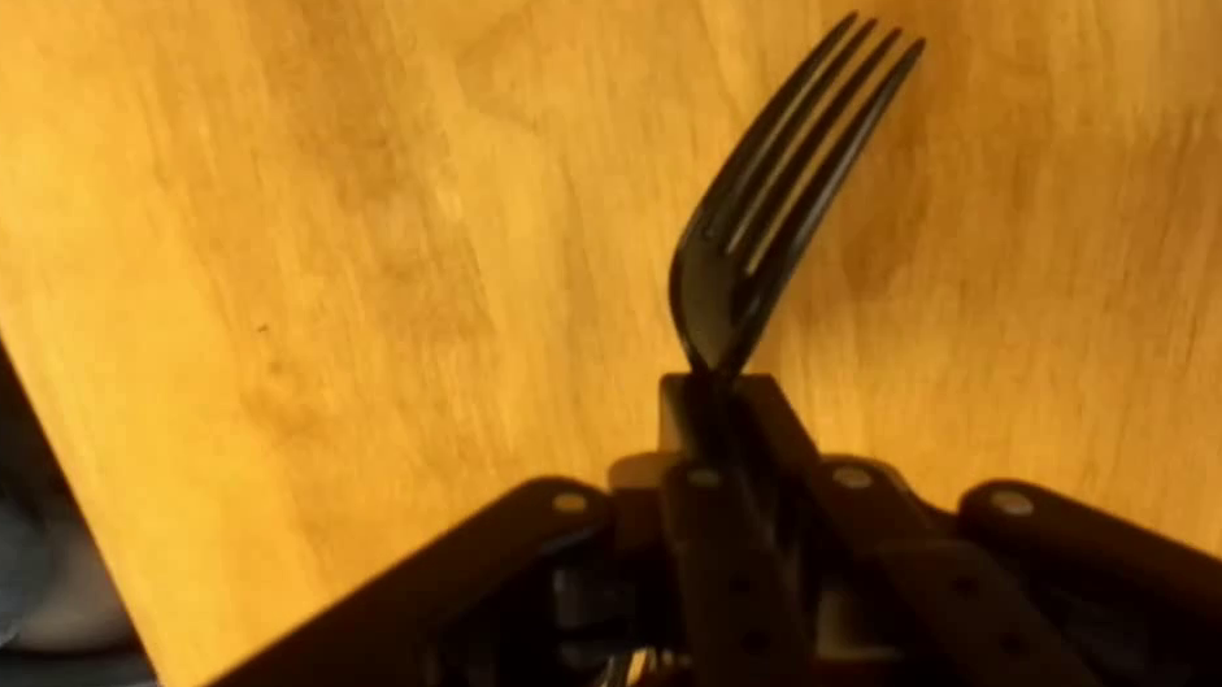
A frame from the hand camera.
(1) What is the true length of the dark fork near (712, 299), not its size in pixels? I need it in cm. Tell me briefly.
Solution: The object referred to as the dark fork near (712, 299) is roughly 6.6 cm long.
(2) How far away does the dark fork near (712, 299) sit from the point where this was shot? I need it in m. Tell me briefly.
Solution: Relative to the camera, the dark fork near (712, 299) sits at a depth of 0.163 m.
